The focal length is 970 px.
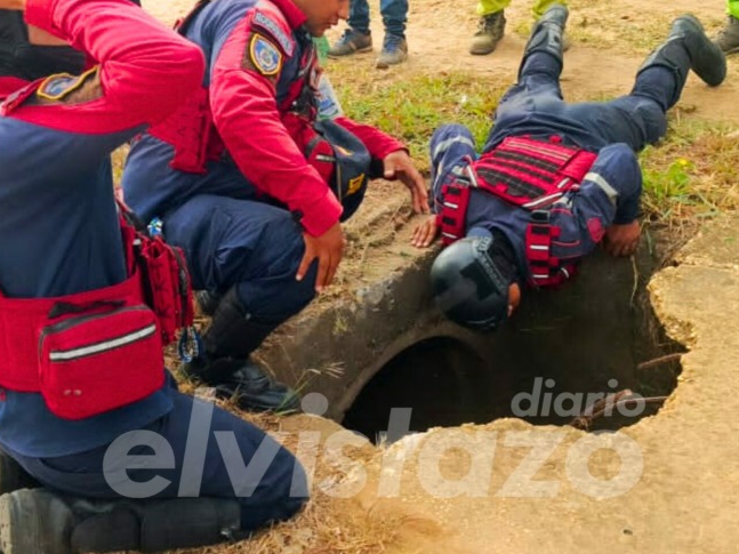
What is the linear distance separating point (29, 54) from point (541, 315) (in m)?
2.87

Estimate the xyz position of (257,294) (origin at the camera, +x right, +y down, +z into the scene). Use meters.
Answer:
(-0.35, 0.05, 3.01)

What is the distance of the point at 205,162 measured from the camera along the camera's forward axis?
3.17 meters

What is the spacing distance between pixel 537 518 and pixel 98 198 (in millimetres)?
1327

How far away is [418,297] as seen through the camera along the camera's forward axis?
3.96 metres

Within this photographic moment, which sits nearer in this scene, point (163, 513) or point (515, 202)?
point (163, 513)

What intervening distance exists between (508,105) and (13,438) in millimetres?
2879

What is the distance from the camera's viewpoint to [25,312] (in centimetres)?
211

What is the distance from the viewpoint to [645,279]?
4018mm

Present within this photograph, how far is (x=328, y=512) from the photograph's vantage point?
8.47ft

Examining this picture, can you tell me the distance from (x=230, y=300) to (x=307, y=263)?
0.37 metres

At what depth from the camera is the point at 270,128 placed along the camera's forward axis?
2684mm

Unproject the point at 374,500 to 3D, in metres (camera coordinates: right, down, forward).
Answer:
(0.01, 0.59, 2.59)

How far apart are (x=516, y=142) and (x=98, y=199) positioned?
231 cm

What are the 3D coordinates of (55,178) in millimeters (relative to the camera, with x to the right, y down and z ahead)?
(-626, -196, 1939)

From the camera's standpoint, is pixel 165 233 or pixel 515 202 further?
pixel 515 202

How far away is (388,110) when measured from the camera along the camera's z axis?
498 centimetres

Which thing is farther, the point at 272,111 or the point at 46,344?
the point at 272,111

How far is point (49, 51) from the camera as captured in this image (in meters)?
2.05

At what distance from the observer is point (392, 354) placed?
156 inches

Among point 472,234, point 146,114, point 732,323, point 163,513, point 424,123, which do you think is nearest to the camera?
point 146,114

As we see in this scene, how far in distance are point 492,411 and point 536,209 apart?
4.10 ft

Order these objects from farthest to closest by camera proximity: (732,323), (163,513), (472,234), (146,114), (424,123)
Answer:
(424,123) > (472,234) > (732,323) > (163,513) > (146,114)
